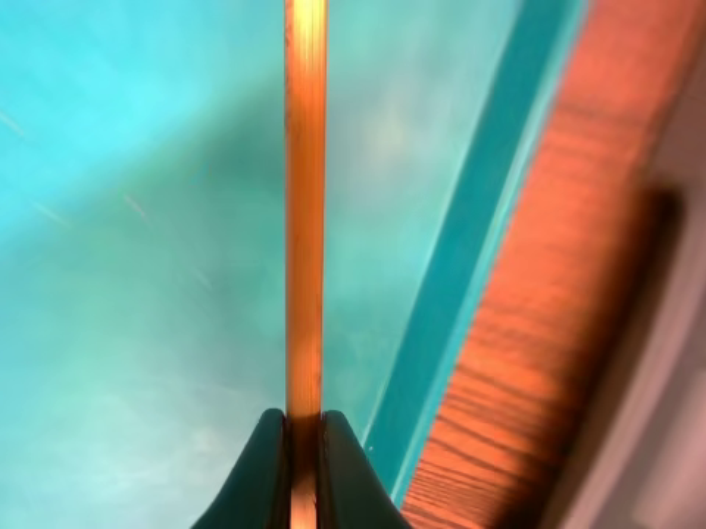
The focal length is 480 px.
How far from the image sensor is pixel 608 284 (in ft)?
0.624

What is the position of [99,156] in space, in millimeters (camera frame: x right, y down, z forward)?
(-87, -37, 155)

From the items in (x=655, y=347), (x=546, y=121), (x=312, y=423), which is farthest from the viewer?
(x=546, y=121)

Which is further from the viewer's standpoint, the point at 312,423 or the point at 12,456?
the point at 12,456

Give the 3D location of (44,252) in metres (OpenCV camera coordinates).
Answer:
(-0.109, -0.004, 0.158)

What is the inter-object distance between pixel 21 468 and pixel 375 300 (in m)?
0.149

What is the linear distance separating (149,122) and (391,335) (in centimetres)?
11.5

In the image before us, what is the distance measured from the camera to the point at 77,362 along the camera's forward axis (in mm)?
165

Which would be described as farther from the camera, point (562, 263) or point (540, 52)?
point (562, 263)

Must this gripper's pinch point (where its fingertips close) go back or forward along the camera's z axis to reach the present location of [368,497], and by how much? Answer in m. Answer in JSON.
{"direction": "back", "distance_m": 0.032}

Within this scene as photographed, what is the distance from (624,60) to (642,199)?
0.163 ft

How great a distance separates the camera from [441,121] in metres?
0.170

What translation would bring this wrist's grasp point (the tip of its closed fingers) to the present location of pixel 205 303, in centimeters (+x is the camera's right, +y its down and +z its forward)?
(-4.3, -2.0, 7.4)

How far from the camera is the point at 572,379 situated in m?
0.195

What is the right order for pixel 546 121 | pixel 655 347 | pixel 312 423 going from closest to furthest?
pixel 312 423 < pixel 655 347 < pixel 546 121

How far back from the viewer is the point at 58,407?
0.548 feet

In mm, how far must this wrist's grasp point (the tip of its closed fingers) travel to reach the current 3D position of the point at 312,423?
9

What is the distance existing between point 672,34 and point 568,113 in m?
0.045

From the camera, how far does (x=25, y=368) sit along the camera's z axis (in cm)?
16.3

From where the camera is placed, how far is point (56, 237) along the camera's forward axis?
15.7 centimetres

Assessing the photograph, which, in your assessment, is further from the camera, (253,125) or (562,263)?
(562,263)

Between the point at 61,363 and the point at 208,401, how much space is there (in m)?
0.056

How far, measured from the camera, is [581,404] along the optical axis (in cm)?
19.7

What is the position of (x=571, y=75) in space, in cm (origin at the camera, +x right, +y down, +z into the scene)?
(7.6, -6.6, 17.4)

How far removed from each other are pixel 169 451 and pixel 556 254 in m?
0.164

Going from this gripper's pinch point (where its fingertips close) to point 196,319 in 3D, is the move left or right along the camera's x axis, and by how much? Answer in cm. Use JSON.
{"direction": "left", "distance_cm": 4.7}

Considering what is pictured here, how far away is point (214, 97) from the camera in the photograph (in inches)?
6.20
